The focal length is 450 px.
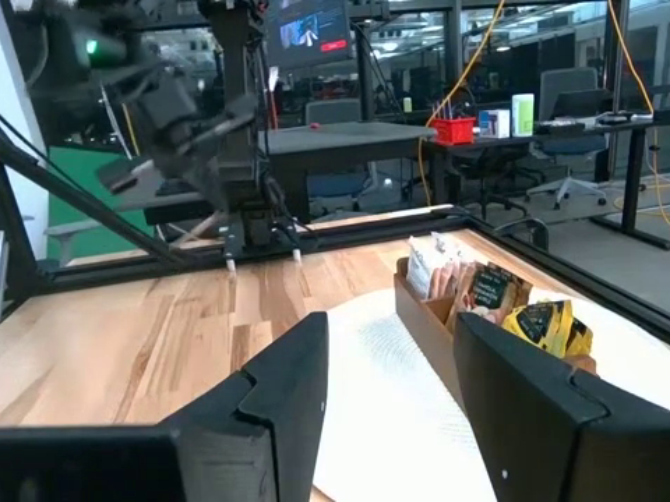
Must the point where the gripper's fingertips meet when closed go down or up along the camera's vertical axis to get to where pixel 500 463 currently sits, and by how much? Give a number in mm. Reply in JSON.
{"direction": "down", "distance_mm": 19}

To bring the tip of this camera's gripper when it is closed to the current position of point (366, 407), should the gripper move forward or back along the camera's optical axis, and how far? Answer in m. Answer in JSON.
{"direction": "forward", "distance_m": 0.267}

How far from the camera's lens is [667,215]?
2988 millimetres

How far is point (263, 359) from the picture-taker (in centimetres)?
8.0

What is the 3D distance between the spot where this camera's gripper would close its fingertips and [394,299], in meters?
0.460

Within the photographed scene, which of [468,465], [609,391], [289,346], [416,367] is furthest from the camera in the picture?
[416,367]

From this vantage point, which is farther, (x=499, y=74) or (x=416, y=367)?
(x=499, y=74)

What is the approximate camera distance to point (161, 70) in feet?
1.559

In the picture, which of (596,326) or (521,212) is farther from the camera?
(521,212)

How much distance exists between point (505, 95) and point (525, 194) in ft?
2.621

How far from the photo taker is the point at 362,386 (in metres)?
0.403

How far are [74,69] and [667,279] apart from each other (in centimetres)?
258.5

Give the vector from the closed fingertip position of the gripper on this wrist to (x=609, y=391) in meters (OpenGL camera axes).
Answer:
(0.025, -0.002, 0.043)

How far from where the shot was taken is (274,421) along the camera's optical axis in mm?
60

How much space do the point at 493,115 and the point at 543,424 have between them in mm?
2498

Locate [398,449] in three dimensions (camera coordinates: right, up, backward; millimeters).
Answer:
(46, -144, -327)

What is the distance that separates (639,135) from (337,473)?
9.702 ft

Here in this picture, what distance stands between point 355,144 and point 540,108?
2298 millimetres

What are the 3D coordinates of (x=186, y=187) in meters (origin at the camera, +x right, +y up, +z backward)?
(-0.334, 0.143, -1.045)

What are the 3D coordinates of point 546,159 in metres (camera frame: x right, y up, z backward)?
(1.650, 0.712, -3.491)

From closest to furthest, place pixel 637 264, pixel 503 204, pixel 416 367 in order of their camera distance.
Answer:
pixel 416 367, pixel 637 264, pixel 503 204

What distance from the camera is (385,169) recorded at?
351.1cm

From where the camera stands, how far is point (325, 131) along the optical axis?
4.337 ft

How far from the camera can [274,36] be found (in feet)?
4.221

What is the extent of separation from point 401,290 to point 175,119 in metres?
0.295

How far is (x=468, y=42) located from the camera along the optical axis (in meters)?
3.471

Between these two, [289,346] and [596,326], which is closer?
[289,346]
